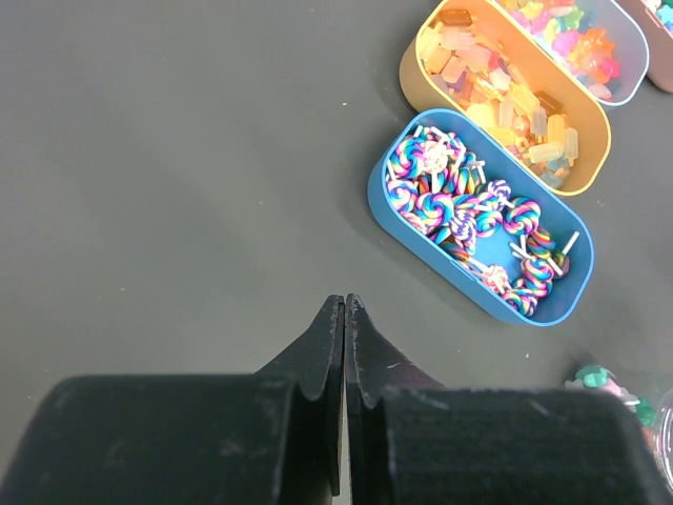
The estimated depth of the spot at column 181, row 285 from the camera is 285 mm.
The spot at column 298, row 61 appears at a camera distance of 329 mm.
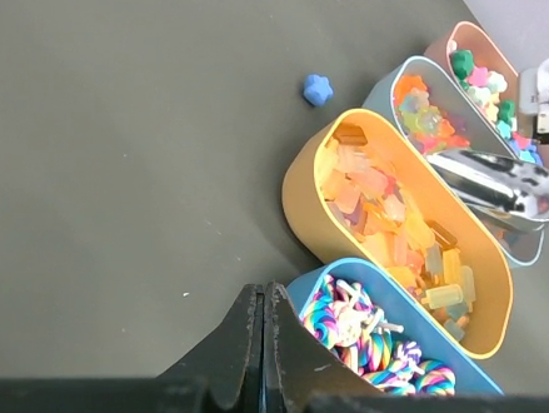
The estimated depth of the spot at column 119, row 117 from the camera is 277 mm.
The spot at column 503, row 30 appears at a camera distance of 625 mm.
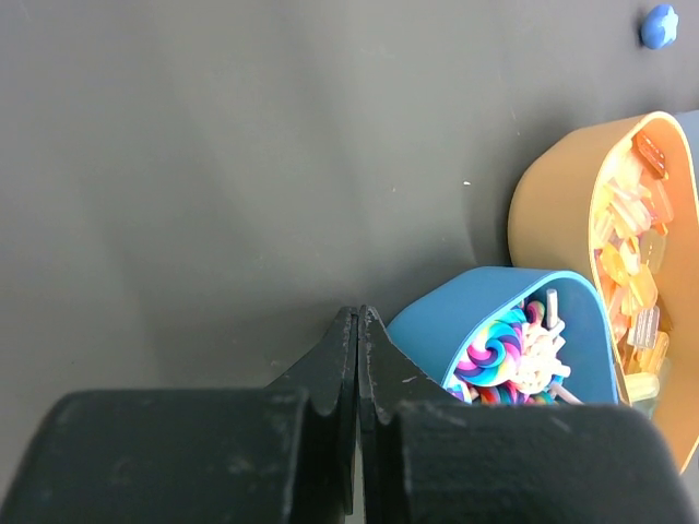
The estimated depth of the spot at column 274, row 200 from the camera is 133 mm.
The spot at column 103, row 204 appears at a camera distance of 107 mm.
